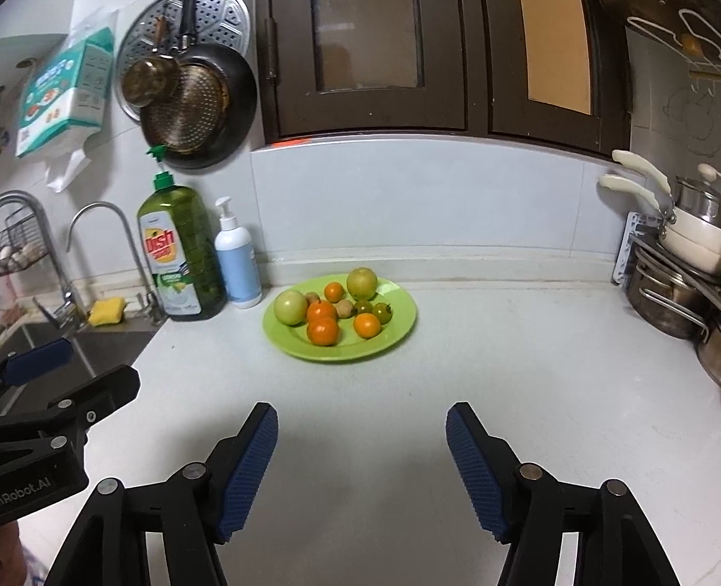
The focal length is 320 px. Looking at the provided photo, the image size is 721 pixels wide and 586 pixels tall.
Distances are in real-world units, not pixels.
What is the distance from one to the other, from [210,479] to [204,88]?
20.32 inches

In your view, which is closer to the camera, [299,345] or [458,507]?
[458,507]

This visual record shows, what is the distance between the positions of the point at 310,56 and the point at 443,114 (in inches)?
10.10

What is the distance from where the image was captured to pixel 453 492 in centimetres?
23.1

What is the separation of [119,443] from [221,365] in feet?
0.584

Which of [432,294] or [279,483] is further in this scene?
[432,294]

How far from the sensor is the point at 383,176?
497mm

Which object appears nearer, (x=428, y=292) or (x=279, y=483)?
(x=279, y=483)

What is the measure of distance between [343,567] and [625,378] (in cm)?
41.2

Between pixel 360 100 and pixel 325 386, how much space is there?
1.533 feet

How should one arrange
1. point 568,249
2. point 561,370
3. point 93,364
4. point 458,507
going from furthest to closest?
point 568,249
point 93,364
point 561,370
point 458,507

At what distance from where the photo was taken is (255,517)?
0.703ft

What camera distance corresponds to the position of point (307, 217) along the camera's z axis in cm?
53.5

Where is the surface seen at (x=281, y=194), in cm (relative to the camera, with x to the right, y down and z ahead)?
(-13.2, -16.7, 51.4)

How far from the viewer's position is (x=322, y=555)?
0.612 feet

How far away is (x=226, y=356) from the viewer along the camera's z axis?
410 millimetres

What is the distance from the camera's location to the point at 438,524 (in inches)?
8.06

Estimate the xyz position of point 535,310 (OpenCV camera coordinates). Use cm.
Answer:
(28.5, 2.4, 47.0)

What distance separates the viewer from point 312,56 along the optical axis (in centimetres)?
45.0

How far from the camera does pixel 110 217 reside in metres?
0.524

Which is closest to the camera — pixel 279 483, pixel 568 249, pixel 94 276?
pixel 279 483

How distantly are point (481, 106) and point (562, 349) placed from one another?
43.3 centimetres

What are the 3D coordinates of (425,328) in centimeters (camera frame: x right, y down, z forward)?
(9.2, 4.9, 44.6)
